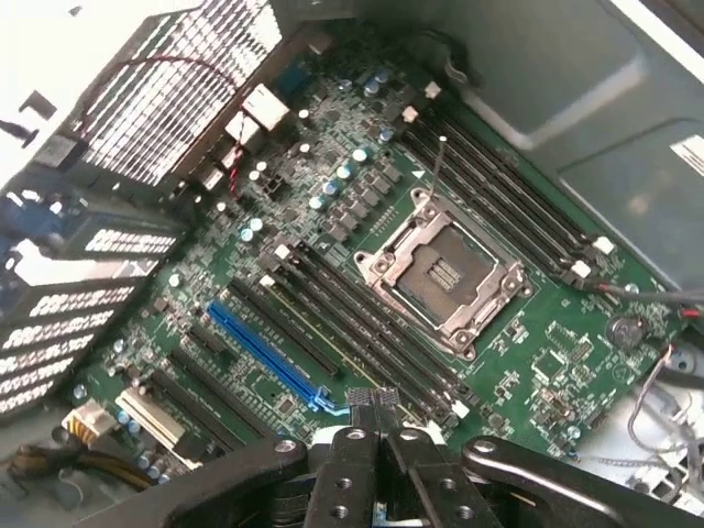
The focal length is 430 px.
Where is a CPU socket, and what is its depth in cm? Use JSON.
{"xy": [441, 270], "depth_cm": 28.2}
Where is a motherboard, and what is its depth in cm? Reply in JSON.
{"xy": [345, 264], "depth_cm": 28.5}
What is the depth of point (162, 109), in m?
0.20
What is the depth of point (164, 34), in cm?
16.9
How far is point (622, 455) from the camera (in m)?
0.29
